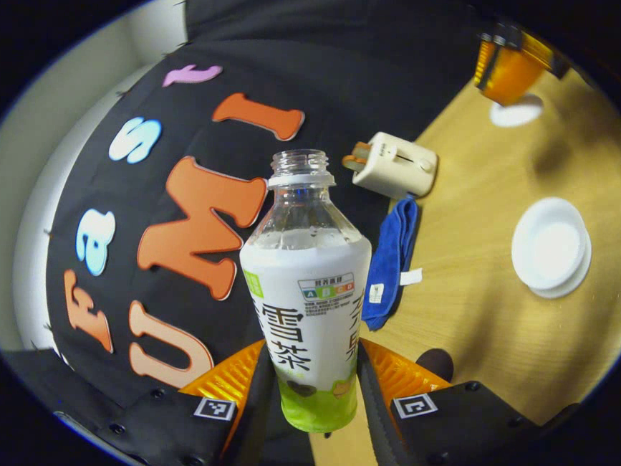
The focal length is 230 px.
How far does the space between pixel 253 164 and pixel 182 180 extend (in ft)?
0.706

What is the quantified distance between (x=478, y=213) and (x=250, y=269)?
0.357m

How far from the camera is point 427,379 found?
73 millimetres

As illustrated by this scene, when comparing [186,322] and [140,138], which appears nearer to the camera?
[186,322]

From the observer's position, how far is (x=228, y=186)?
0.573m

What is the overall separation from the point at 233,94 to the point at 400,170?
2.092 ft

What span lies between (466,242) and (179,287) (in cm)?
64.0

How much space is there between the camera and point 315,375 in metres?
0.088

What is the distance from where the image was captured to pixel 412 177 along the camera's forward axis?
460mm

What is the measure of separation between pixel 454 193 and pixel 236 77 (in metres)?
0.831

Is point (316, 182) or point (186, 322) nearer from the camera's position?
point (316, 182)

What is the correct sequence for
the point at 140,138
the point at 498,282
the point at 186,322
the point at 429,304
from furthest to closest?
the point at 140,138, the point at 186,322, the point at 429,304, the point at 498,282

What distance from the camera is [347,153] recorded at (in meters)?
0.622

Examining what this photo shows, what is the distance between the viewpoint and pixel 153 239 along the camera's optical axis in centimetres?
53.0

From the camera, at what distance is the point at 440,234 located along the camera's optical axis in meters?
0.386

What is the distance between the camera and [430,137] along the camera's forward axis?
55.6 centimetres

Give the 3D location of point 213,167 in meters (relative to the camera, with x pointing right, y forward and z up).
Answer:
(-0.275, 0.586, 0.214)

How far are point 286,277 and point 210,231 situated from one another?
52.5 cm

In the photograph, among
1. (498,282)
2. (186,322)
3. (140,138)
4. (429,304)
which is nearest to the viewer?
(498,282)

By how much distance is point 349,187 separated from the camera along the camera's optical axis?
25.07 inches

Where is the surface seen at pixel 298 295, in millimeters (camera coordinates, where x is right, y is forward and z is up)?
(-4, 76, -24)

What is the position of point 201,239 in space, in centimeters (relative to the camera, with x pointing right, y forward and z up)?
(-27.6, 53.4, -1.5)

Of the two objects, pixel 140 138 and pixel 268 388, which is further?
pixel 140 138
